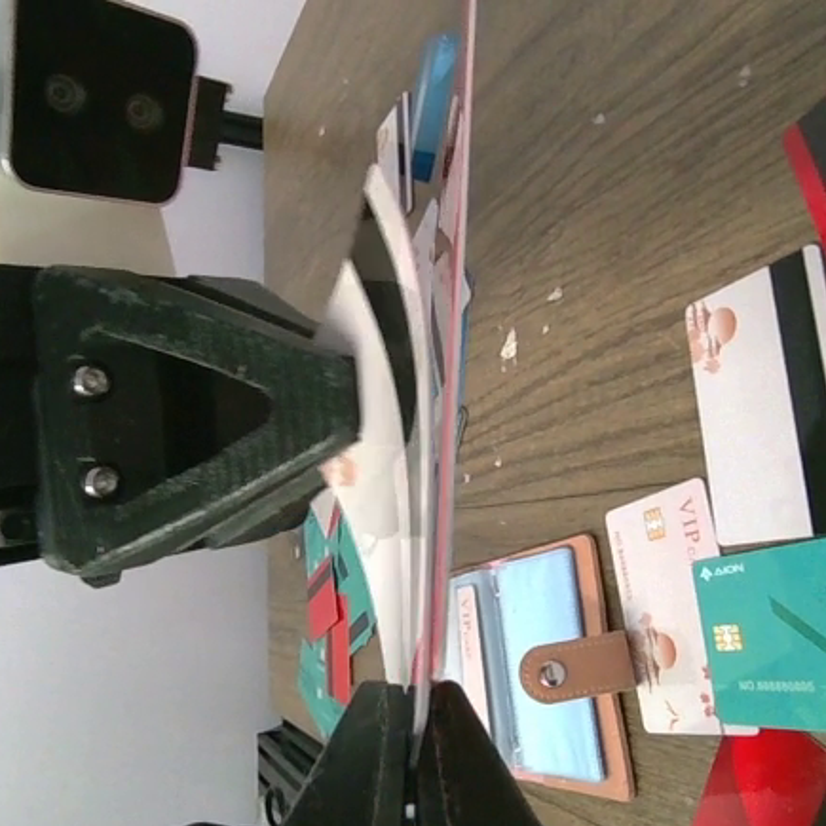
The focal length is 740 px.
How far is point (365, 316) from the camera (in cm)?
12.3
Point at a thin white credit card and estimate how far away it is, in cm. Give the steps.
Position in the image: (762, 337)
Endpoints: (751, 276), (793, 537)
Size in pixels = √((793 - 751)² + (537 - 276)²) = 264 px
Physical size ≈ 8.4 cm
Depth = focal length × physical size / size in pixels = 740 × 8.4 / 264 = 23.5 cm
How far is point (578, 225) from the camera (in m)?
0.324
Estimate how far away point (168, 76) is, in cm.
17.4
